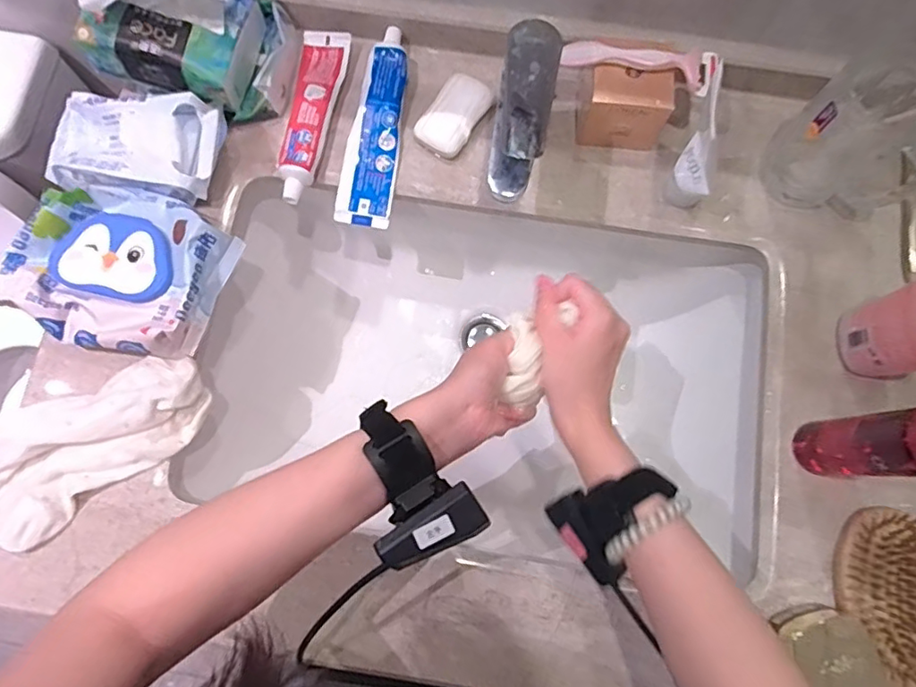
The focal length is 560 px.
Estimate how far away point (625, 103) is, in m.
0.498
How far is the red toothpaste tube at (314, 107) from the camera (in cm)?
53.9
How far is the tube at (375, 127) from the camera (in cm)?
53.6
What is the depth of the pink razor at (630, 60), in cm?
48.6
